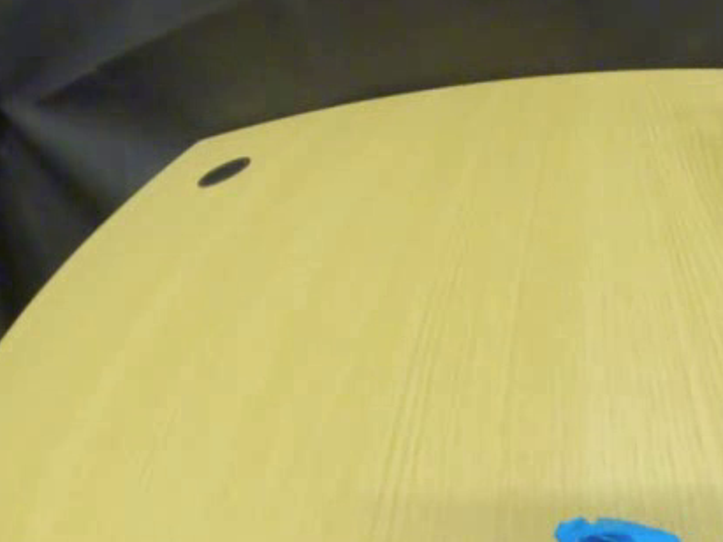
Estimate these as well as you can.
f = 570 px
Question: Depth comparison between point (704, 379) and point (219, 498): which is farther?
Answer: point (219, 498)

Question: In this picture, how far from the camera is point (465, 173)? (in cm) Round it.
Answer: 39

Question: How far does the camera sit from point (266, 505)? (in cm) Round it.
Answer: 20

Question: Are the camera and point (262, 178) separated by more than 30cm? Answer yes or no.
Answer: Yes

Question: How far from the camera would you say point (479, 435) is? (in cm) Round it.
Answer: 19

Question: Depth of point (607, 417) from the viewer? (in cm) Round it.
Answer: 17

